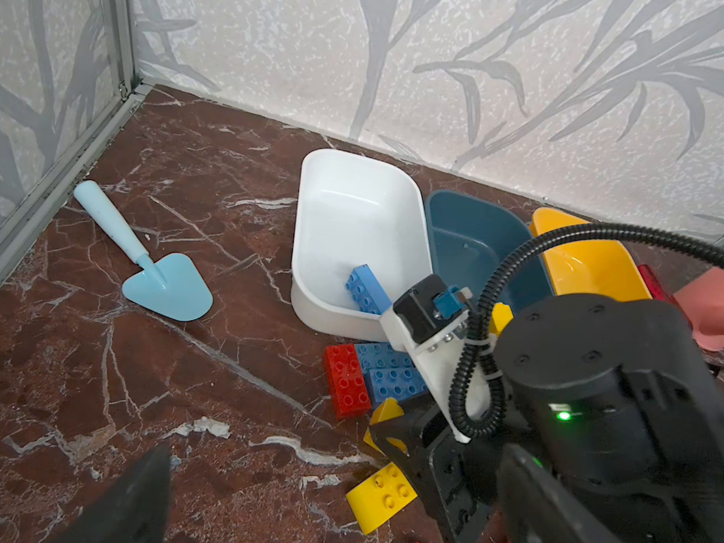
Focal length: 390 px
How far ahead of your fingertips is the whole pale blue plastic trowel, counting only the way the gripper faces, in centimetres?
28.8
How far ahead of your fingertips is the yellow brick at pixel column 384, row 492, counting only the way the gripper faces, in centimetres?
14.7
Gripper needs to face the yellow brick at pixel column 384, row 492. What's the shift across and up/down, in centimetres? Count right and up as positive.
(+4.6, -23.3)
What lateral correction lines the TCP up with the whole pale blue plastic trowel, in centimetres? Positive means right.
-16.8
